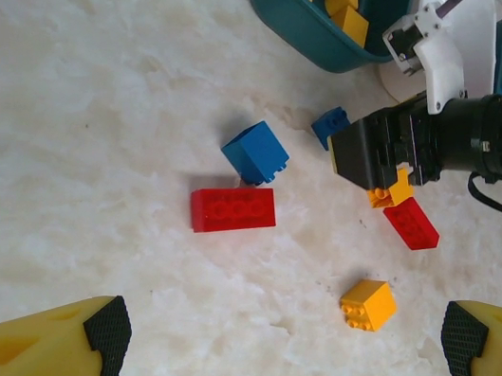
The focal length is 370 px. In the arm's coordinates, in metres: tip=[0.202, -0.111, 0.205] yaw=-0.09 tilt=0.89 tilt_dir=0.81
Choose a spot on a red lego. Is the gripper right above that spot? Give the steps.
Red lego: at (232, 209)
Going straight down, the gripper lands at: (107, 277)
Gap right in the image ≈ 0.080 m
Gap up in the image ≈ 0.049 m
Image right, in the arm's axes = (cos(yaw), sin(yaw)) = (cos(-0.09), sin(-0.09)) = (0.996, -0.090)
Image up, in the arm's axes = (-sin(yaw), cos(yaw)) = (0.090, 0.996)
Move = gap right · image right + gap up · image up = 0.080 · (0.996, -0.090) + 0.049 · (0.090, 0.996) = (0.084, 0.042) m
Target = tip + move = (0.202, -0.111) + (0.084, 0.042) = (0.286, -0.069) m
Length of the move = √(0.084² + 0.042²) = 0.094 m
Lined up (within 0.02 m)? 0.094 ≥ 0.02, so no
